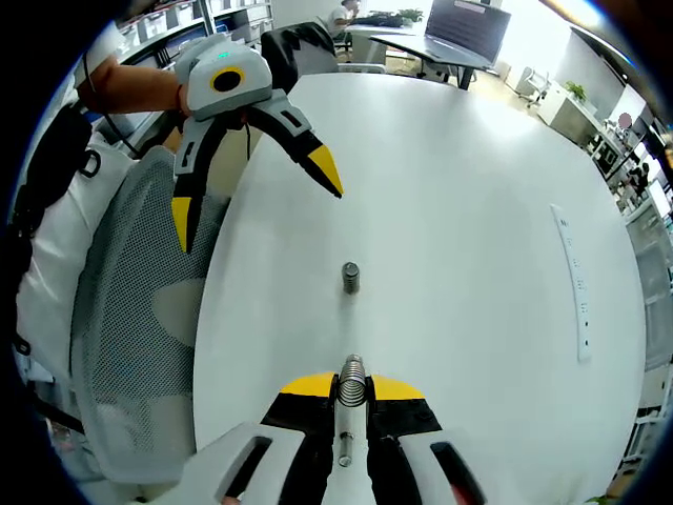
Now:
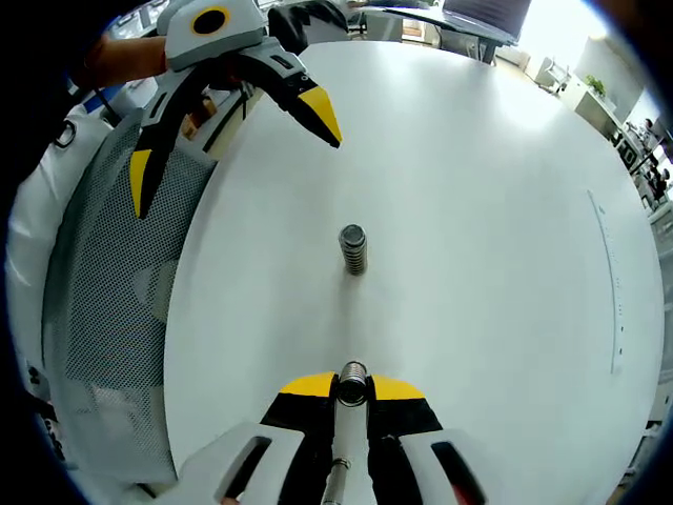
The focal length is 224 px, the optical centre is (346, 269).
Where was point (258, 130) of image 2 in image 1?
[263, 168]
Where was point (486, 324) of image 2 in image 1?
[456, 325]
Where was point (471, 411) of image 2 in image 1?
[450, 394]
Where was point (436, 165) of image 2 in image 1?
[415, 199]
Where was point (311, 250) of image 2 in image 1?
[318, 276]
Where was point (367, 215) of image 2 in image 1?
[360, 246]
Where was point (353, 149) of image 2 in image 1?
[347, 188]
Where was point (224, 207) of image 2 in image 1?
[241, 240]
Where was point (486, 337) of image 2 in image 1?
[457, 335]
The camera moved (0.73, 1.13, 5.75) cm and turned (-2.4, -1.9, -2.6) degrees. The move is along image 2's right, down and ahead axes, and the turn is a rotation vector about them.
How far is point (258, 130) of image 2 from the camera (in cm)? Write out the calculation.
In image 1: (263, 168)
Lens distortion: too large to triangulate
Depth ≈ 23.9 cm
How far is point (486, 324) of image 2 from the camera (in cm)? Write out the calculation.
In image 1: (456, 325)
Lens distortion: too large to triangulate
Depth ≈ 15.5 cm
